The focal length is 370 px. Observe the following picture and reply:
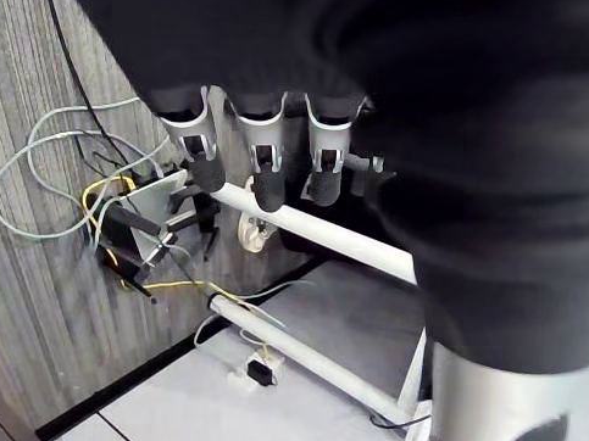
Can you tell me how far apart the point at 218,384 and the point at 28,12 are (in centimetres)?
82.3

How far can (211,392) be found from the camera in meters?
0.901

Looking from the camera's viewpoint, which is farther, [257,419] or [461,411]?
[257,419]

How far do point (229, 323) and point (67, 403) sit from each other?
0.454 m

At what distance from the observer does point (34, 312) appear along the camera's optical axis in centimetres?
71.0

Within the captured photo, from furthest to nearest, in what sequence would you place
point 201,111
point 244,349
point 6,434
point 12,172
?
point 244,349
point 12,172
point 6,434
point 201,111

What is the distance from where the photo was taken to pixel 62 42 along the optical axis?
0.631m

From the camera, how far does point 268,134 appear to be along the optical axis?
4.81 inches

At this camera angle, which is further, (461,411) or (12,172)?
(12,172)

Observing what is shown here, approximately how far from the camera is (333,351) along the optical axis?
1.049 metres

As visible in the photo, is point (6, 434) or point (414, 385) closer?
point (6, 434)

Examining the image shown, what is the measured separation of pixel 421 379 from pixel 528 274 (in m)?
0.840

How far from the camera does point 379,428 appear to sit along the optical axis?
33.56 inches

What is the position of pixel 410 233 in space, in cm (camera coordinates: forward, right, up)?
(5.5, 1.8, -0.2)

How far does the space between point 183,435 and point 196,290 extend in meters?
0.369

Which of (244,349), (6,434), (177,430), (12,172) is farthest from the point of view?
(244,349)

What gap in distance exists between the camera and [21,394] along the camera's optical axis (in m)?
0.730

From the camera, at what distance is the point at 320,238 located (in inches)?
32.03

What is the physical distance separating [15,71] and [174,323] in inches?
25.54

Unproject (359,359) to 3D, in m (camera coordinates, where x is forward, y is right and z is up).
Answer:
(1.028, 0.190, -0.411)

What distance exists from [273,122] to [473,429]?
93 mm

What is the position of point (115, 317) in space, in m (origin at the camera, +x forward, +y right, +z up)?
(0.848, -0.410, -0.225)

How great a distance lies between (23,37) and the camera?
591mm
